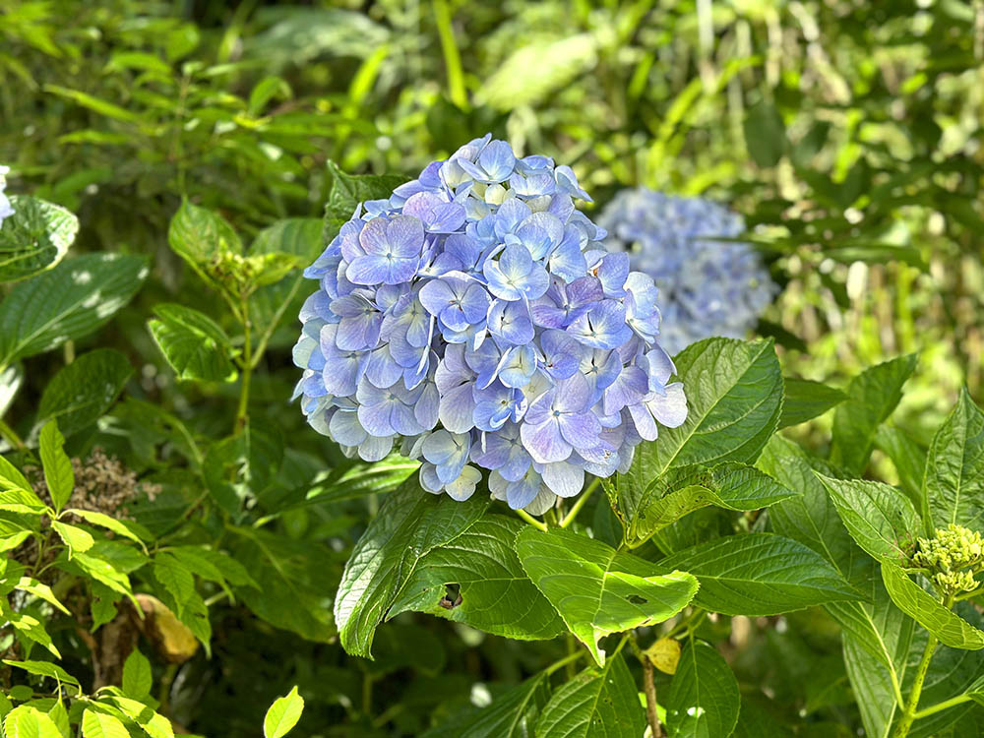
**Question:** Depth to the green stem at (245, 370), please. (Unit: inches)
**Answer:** 32.0 in.

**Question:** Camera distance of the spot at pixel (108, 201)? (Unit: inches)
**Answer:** 39.9 in.

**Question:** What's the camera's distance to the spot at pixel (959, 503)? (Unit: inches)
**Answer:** 25.8 in.

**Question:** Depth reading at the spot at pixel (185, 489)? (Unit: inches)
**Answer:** 32.2 in.

